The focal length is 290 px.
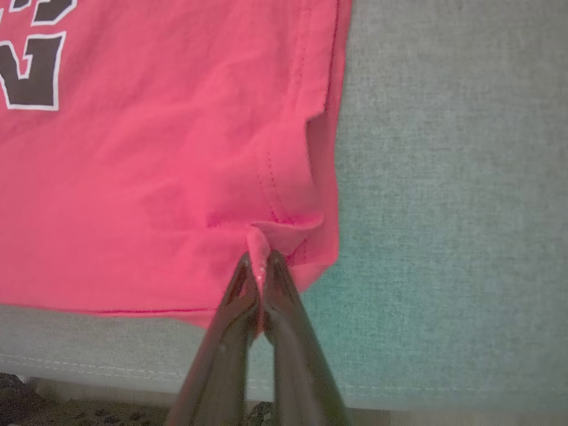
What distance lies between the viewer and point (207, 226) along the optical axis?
12.7 centimetres

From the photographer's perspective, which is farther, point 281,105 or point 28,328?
point 28,328

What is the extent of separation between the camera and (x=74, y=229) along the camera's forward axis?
0.456ft

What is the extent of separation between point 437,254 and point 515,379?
6.8 centimetres

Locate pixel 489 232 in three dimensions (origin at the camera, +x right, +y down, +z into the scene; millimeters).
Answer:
(87, 8, 130)

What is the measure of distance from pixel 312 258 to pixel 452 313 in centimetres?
6.8

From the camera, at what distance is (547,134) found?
0.428 ft

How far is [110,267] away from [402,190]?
0.14m

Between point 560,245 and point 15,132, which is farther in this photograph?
point 15,132

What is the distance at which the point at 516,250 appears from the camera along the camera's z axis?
0.425 feet

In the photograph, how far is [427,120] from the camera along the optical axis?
135mm

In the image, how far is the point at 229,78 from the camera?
136 millimetres

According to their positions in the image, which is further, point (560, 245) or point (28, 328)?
point (28, 328)

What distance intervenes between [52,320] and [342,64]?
206mm

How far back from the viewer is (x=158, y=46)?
0.476 feet

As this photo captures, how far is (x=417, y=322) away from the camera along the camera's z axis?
0.13 meters

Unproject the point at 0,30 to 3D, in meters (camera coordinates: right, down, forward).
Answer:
(-0.169, -0.111, 0.160)

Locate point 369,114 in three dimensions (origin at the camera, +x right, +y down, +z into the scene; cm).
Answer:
(3.8, -4.4, 13.7)

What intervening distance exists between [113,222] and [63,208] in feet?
0.10

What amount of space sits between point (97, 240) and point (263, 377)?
10.8 cm

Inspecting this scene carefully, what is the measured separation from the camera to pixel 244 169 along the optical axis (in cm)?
11.8
